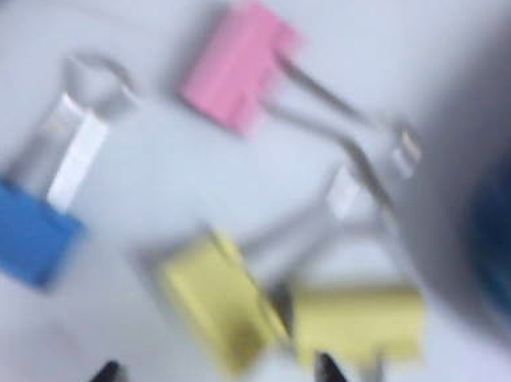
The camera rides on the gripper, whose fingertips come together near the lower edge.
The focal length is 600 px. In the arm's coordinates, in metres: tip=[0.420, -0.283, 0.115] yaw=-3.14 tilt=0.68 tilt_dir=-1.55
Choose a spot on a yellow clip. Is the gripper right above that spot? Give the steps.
Yellow clip: pixel (209, 284)
Going straight down, the gripper lands at: (234, 347)
Error right in the picture: about -0.006 m
Error up in the picture: about 0.012 m
Picture right, in the arm's axes = (cos(yaw), sin(yaw)) = (cos(-3.14), sin(-3.14)) = (-1.000, -0.002)
Picture up, in the arm's axes = (-sin(yaw), cos(yaw)) = (0.002, -1.000)
Move = error right * picture right + error up * picture up = -0.006 * (-1.000, -0.002) + 0.012 * (0.002, -1.000) = (0.006, -0.012) m
Goal = tip + move = (0.420, -0.283) + (0.006, -0.012) = (0.426, -0.295) m
Length of the move = sqrt(0.006^2 + (-0.012)^2) = 0.013 m
Lined up (within 0.02 m)? 0.013 < 0.02, so yes
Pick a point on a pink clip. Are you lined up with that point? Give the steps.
Pink clip: pixel (235, 73)
Going straight down, the gripper lands at: (234, 347)
Error right in the picture: about -0.002 m
Error up in the picture: about 0.055 m
Picture right, in the arm's axes = (cos(yaw), sin(yaw)) = (cos(-3.14), sin(-3.14)) = (-1.000, -0.002)
Picture up, in the arm's axes = (-sin(yaw), cos(yaw)) = (0.002, -1.000)
Move = error right * picture right + error up * picture up = -0.002 * (-1.000, -0.002) + 0.055 * (0.002, -1.000) = (0.002, -0.055) m
Goal = tip + move = (0.420, -0.283) + (0.002, -0.055) = (0.422, -0.338) m
Length of the move = sqrt(0.002^2 + (-0.055)^2) = 0.055 m
Lined up (within 0.02 m)? 0.055 >= 0.02, so no
